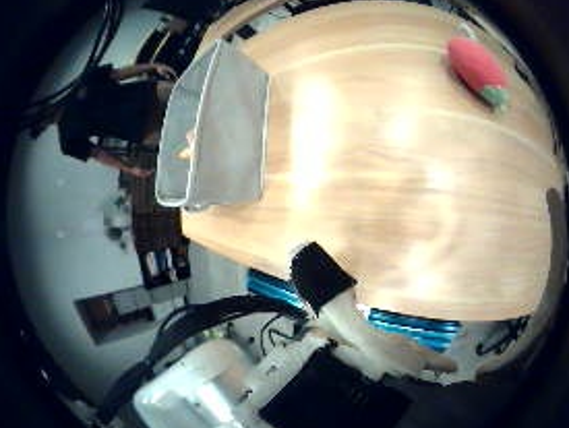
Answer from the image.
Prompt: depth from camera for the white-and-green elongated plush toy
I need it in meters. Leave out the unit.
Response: Not in frame

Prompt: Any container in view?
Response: Yep

